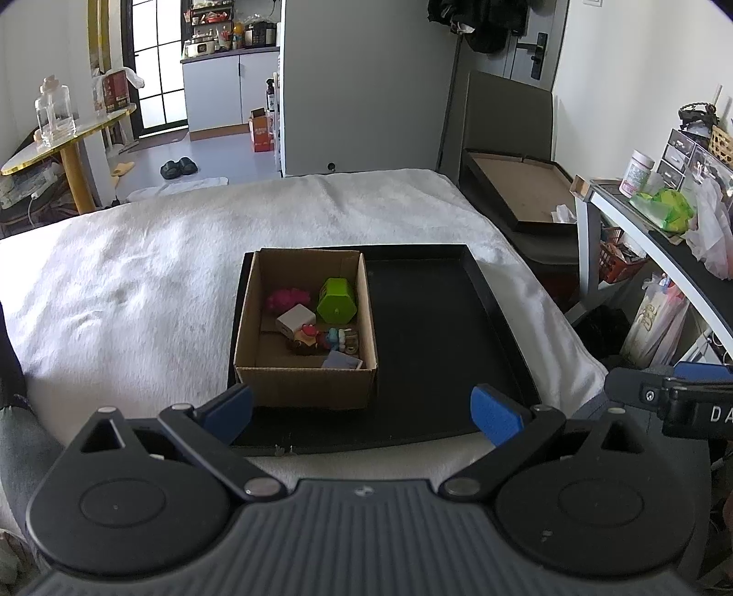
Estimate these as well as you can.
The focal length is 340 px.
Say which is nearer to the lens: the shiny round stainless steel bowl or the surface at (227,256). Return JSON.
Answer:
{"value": null}
Give the pixel coordinates of the white cube. Return JSON.
Answer:
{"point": [295, 319]}
Give a pixel on a white blanket, and its distance along the optical axis in cm. Return JSON.
Answer:
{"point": [137, 274], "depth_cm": 54.2}
I want to know how far the pink toy is from the camera. In cm, please. Return JSON.
Answer:
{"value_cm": 45.8}
